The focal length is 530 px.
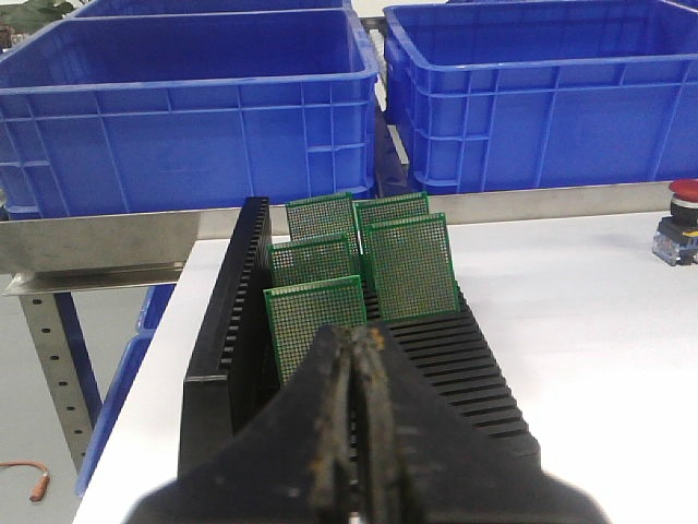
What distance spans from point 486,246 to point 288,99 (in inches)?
10.25

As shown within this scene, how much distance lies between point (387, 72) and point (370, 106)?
0.688ft

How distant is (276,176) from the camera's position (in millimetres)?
598

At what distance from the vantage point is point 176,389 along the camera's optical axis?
0.39 m

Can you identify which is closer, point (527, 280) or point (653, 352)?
point (653, 352)

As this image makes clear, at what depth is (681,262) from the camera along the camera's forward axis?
0.52 metres

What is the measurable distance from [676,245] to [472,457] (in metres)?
0.53

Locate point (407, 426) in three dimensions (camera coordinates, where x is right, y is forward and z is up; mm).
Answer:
(8, 75, -26)

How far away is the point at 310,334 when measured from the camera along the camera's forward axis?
33.4cm

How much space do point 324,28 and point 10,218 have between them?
1.612 ft

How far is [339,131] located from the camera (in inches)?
22.56

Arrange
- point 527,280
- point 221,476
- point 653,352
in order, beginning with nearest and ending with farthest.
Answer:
point 221,476
point 653,352
point 527,280

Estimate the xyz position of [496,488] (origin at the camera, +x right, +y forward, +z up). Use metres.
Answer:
(0.017, 0.061, -0.028)

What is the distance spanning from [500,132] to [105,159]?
1.397 feet

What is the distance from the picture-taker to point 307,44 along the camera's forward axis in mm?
813

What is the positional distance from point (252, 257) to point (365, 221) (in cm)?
10.8

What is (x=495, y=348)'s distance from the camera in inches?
16.45

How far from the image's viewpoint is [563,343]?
1.381ft

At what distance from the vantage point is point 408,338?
1.244 feet

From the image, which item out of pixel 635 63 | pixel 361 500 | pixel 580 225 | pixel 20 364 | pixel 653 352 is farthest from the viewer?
pixel 20 364

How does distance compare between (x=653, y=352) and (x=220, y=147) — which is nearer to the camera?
(x=653, y=352)

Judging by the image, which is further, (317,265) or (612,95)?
(612,95)

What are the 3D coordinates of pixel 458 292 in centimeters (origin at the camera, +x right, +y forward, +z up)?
(8.5, 41.8, -4.2)
